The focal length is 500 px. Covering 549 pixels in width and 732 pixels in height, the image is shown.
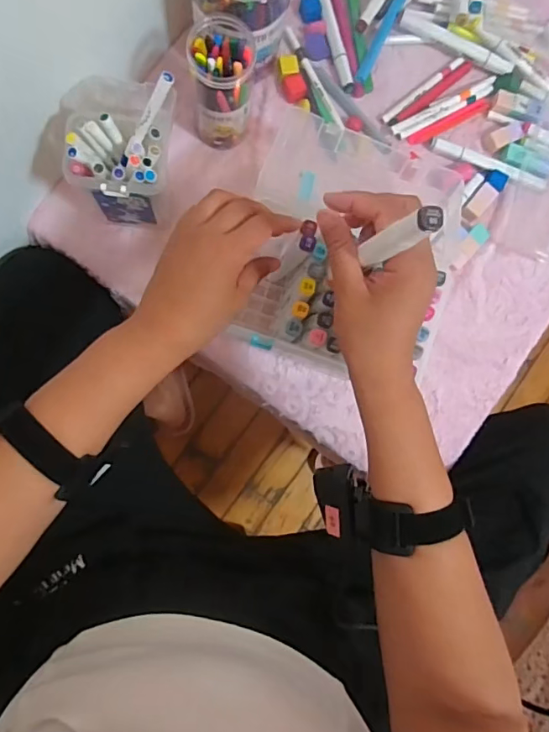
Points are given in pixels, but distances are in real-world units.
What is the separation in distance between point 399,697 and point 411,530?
0.384ft

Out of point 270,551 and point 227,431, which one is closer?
point 270,551

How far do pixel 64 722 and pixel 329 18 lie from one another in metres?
0.700

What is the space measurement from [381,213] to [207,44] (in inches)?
11.29

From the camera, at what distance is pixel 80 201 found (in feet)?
1.758

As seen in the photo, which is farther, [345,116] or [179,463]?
[179,463]

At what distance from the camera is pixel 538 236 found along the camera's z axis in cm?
60.4

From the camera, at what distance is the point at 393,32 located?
0.584m

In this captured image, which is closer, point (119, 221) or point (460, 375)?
point (119, 221)

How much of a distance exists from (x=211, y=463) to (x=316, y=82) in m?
0.714

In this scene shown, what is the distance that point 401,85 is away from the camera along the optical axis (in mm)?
588

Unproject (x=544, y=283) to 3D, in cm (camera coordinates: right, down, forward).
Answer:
(32.4, -9.9, 59.7)

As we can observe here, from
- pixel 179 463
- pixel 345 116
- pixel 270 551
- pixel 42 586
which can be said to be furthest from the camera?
pixel 179 463

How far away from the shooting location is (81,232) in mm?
540

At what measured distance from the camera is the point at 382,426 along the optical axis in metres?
0.337

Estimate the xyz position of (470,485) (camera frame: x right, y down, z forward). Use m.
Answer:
(0.221, 0.135, 0.561)

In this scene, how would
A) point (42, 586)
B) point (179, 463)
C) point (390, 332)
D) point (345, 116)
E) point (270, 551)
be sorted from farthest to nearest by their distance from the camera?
point (179, 463) → point (345, 116) → point (270, 551) → point (42, 586) → point (390, 332)

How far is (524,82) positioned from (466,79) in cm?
7.7

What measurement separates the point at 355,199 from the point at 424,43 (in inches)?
15.74

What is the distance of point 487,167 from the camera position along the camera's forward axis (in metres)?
0.591

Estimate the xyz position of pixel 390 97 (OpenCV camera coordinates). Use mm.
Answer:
(137, -315, 584)

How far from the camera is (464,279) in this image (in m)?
0.586

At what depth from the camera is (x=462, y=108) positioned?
594mm
